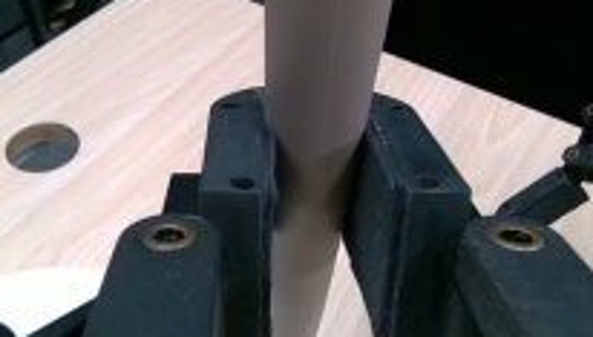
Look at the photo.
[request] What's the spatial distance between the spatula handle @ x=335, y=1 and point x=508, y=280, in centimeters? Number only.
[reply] 3.8
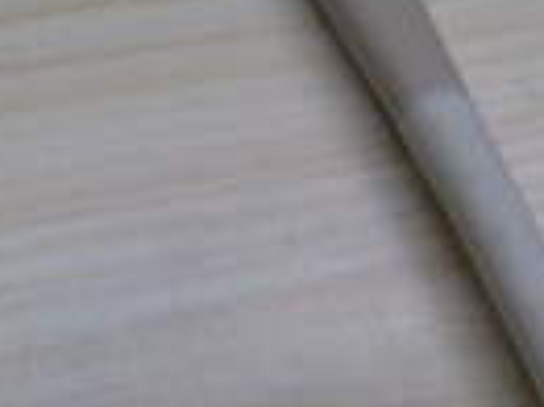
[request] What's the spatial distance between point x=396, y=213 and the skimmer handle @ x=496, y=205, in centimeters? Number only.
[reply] 2.4
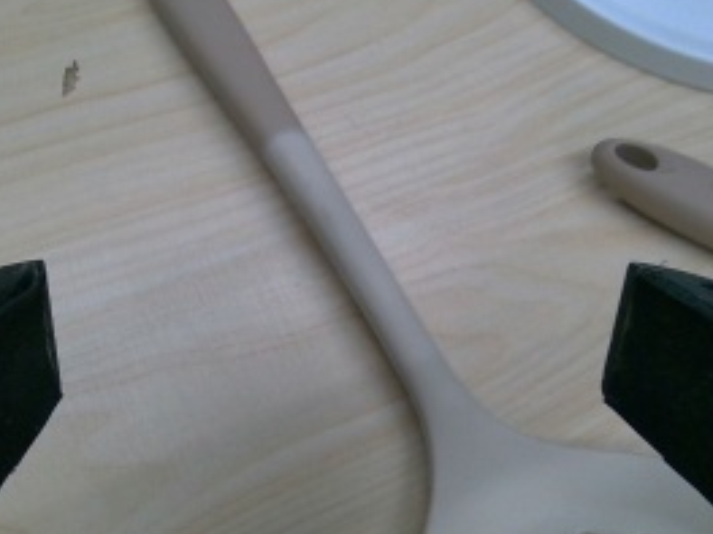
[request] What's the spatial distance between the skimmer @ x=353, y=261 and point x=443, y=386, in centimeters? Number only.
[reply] 4.2
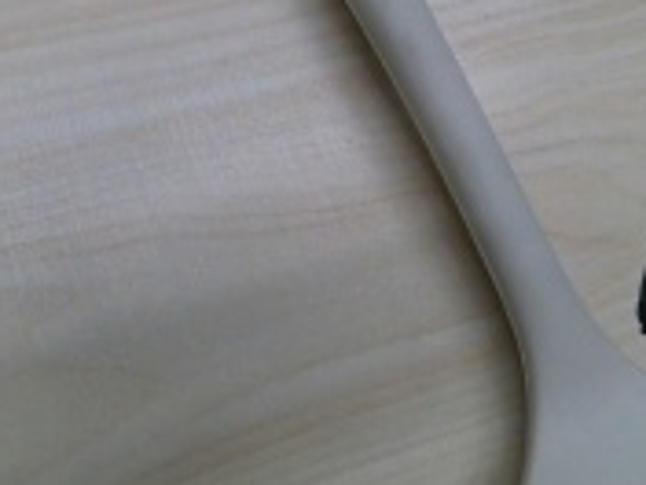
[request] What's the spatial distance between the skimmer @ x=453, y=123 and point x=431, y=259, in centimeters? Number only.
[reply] 2.9
